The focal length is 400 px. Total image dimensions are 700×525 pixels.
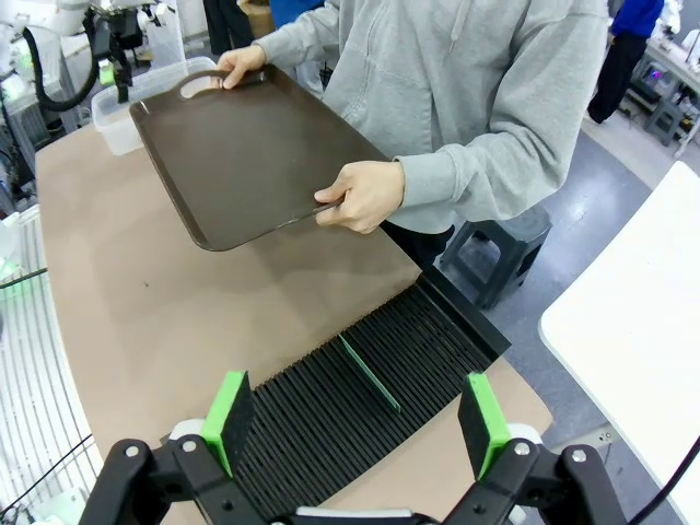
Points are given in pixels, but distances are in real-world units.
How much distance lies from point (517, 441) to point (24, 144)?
85.55 inches

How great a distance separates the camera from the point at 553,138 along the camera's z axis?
1.489 ft

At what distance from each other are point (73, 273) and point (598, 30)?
925 millimetres

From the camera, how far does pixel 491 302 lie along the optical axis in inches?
62.09

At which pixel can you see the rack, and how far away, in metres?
(316, 405), 0.502 metres

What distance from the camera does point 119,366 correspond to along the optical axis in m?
0.520

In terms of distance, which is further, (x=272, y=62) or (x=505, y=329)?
(x=505, y=329)

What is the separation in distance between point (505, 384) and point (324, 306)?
1.004ft

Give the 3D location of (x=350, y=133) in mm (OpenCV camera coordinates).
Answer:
(2, -214, 585)

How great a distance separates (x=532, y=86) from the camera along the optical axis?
43.4 cm

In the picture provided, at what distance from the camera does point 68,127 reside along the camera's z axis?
1.508 m

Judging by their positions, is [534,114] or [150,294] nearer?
[534,114]

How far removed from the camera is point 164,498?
0.087 meters

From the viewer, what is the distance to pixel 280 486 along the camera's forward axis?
436 millimetres

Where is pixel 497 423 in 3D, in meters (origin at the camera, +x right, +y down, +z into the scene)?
(0.043, 0.044, 0.103)

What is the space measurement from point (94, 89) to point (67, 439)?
9.570 feet

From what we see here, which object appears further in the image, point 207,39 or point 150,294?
point 207,39

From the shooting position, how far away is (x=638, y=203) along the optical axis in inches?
86.59

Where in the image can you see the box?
[115, 109]

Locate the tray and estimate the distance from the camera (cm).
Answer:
[240, 153], 55.1 cm
